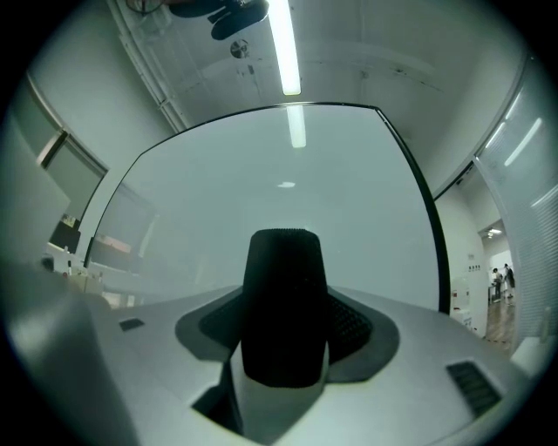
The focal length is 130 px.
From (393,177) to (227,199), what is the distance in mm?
255

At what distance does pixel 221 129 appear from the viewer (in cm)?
30.7

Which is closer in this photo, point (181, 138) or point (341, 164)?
point (341, 164)

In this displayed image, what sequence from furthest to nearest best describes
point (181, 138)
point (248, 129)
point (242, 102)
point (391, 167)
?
point (242, 102) > point (181, 138) > point (248, 129) > point (391, 167)

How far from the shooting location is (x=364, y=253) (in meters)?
0.126

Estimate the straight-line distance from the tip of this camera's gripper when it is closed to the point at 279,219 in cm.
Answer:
7.9

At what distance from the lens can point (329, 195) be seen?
16.2cm

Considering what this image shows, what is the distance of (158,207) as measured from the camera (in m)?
0.223

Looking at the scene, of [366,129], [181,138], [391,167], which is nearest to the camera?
[391,167]

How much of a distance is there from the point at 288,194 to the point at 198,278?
162mm

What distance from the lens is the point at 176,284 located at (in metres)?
0.148

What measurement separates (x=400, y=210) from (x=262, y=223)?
0.180 meters

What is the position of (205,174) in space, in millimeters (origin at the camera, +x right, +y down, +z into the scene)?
(-147, -93, 228)

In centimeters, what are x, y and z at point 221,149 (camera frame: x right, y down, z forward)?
(-13.3, -16.2, 25.6)

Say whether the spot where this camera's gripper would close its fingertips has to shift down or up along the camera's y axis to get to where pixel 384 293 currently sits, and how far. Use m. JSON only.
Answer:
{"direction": "down", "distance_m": 0.020}

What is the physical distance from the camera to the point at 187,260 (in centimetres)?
15.9

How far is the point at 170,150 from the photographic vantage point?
1.127ft

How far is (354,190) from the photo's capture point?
0.521 ft

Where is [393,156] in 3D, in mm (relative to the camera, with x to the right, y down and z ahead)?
(195, -114, 172)

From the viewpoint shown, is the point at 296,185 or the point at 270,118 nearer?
the point at 296,185

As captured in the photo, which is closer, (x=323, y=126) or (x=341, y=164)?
(x=341, y=164)

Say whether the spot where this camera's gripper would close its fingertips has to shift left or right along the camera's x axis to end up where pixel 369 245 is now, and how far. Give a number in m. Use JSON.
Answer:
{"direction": "right", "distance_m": 0.104}

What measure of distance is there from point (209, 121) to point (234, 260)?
492 millimetres

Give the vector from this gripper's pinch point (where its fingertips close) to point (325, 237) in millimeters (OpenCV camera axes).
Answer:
(57, -36, 35)

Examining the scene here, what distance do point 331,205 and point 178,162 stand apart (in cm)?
38.7

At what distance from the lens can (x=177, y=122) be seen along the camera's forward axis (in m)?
1.259

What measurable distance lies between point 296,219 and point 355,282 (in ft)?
0.312
